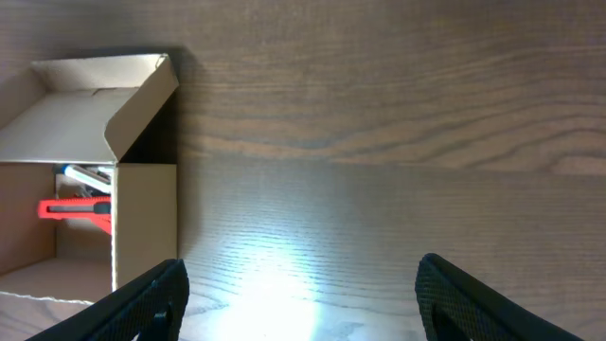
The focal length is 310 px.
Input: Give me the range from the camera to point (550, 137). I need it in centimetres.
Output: Roughly 30.0 centimetres.
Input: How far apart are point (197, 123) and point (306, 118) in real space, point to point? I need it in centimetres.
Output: Roughly 13.5 centimetres.
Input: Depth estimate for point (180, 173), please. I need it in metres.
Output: Roughly 0.382 metres.
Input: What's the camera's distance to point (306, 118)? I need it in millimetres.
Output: Roughly 348 millimetres.
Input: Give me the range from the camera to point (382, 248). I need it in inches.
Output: Roughly 13.3 inches.
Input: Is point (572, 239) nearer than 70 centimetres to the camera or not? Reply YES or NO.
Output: YES.
